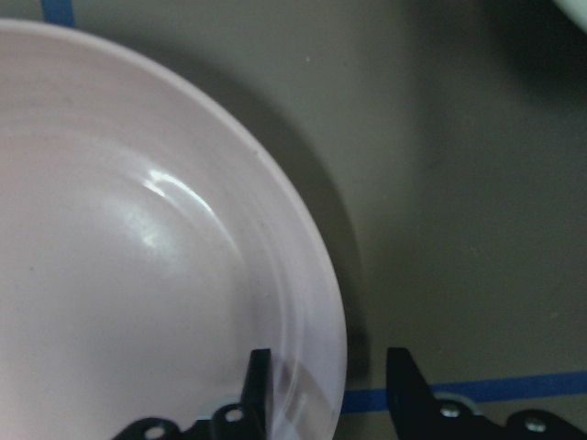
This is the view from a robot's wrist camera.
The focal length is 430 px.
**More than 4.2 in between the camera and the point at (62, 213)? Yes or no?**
yes

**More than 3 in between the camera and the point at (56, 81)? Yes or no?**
yes

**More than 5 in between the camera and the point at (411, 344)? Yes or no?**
yes

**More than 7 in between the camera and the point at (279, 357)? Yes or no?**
no

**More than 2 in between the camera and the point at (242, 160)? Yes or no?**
yes

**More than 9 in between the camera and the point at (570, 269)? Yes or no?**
no

